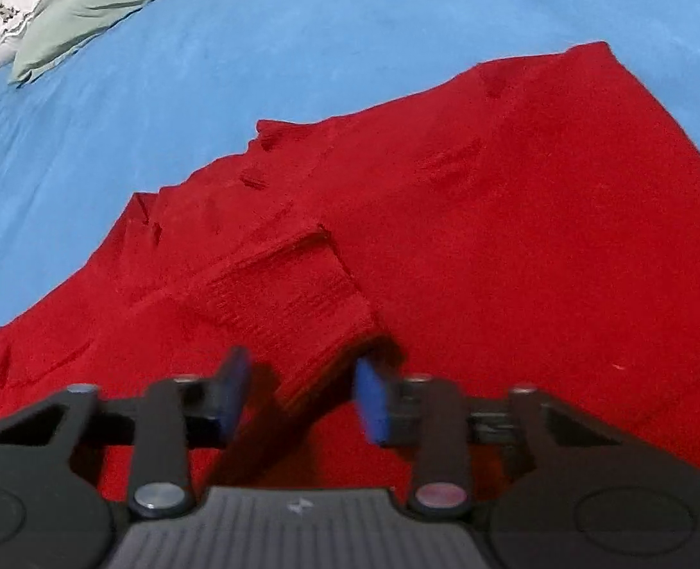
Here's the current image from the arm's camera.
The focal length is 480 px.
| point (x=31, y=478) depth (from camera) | 5.2 centimeters. |
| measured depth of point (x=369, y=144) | 21.7 centimeters. |
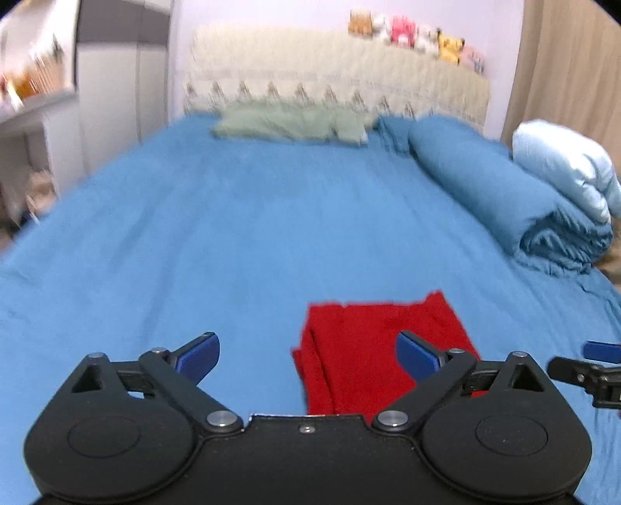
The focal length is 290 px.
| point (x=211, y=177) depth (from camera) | 72.3 centimeters. |
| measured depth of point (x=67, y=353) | 25.7 centimeters. |
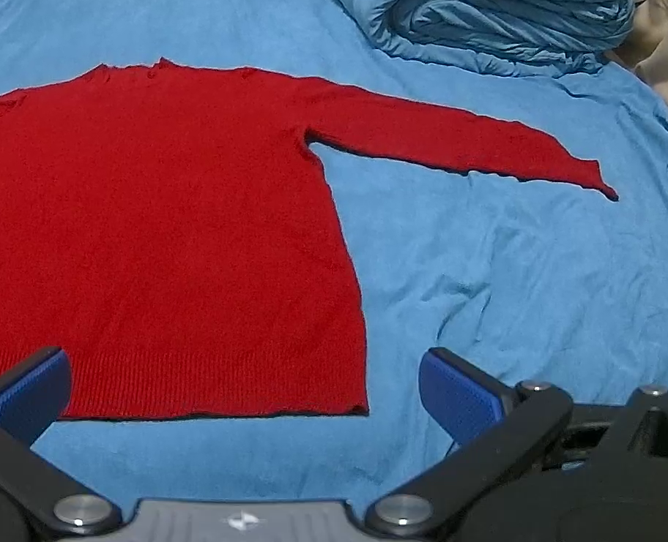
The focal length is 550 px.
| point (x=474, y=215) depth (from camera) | 51.1 centimeters. |
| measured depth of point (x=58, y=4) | 91.5 centimeters. |
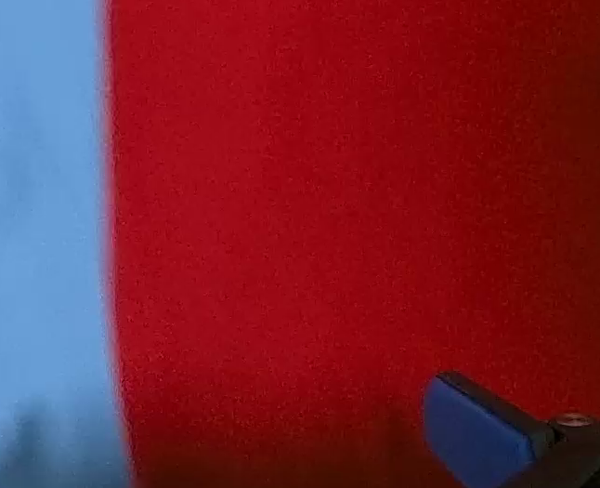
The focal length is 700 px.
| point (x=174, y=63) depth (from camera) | 21.3 centimeters. |
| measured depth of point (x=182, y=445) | 17.8 centimeters. |
